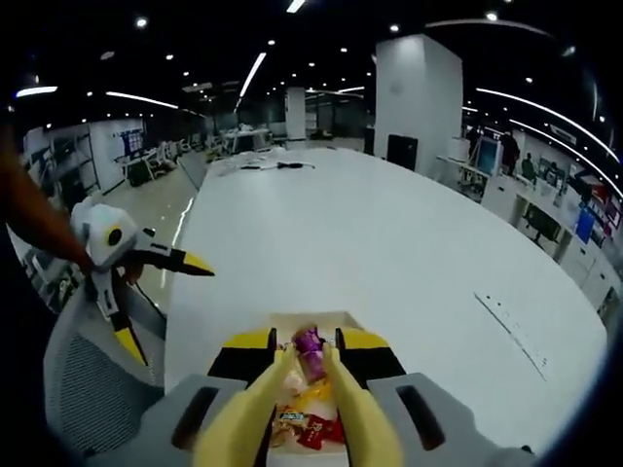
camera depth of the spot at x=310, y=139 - 566 centimeters
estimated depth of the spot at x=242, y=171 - 107 centimeters
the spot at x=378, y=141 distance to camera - 288 centimeters
